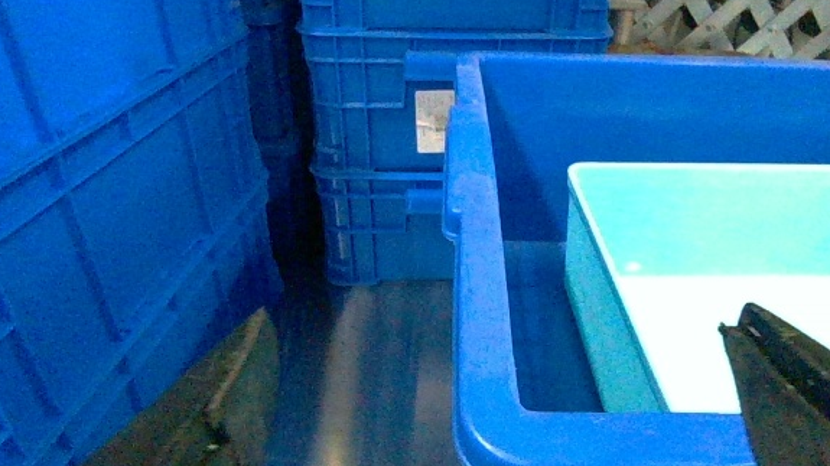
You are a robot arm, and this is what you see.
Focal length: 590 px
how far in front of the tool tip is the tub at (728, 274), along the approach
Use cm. About 30.9 cm.
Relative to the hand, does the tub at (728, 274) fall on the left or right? Right.
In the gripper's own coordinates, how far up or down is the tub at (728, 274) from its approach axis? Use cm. Down: 22.9 cm.
